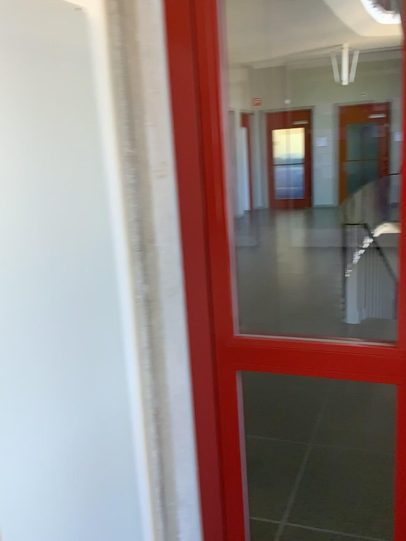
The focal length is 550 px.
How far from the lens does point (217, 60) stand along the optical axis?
4.29 ft

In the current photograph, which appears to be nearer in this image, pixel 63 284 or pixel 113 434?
pixel 63 284

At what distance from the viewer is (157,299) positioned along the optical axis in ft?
4.69

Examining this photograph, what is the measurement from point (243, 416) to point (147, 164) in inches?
29.8

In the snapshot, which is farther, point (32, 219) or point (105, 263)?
point (105, 263)

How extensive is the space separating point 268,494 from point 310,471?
286 millimetres

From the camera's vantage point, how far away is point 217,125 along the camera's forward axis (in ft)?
4.35

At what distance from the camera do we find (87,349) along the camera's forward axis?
1.29m

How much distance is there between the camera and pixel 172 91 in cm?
136

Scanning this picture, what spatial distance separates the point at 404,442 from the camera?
136 centimetres

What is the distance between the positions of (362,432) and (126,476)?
195 cm

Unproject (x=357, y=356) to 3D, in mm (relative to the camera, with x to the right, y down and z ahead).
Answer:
(378, 212, 1347)

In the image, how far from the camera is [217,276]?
1444mm

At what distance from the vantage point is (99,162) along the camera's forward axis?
4.32ft

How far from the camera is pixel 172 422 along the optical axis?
1.50 metres

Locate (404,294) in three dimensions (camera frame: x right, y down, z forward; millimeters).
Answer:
(464, 56, 1270)

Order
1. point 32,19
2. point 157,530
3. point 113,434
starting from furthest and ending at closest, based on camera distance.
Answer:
point 157,530, point 113,434, point 32,19

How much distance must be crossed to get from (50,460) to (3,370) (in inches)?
10.0

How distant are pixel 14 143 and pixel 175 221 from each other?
466 mm

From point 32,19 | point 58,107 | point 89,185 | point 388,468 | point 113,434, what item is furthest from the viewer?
point 388,468

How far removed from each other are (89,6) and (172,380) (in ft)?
3.11

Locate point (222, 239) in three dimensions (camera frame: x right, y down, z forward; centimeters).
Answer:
(5, -8, 142)
